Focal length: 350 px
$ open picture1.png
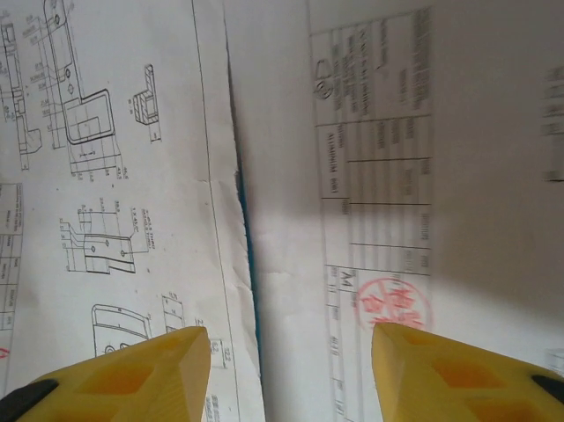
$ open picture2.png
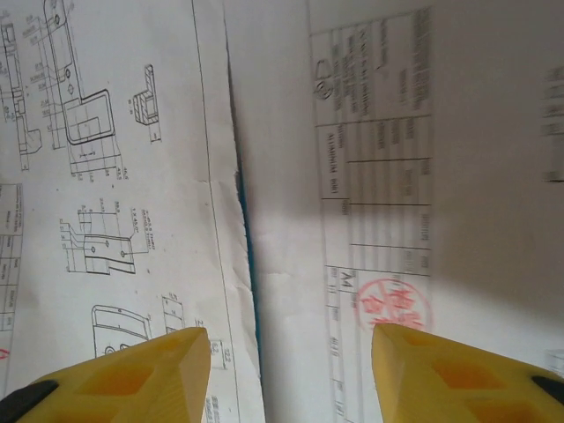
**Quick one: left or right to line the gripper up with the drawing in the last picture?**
Left

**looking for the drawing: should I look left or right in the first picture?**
Left

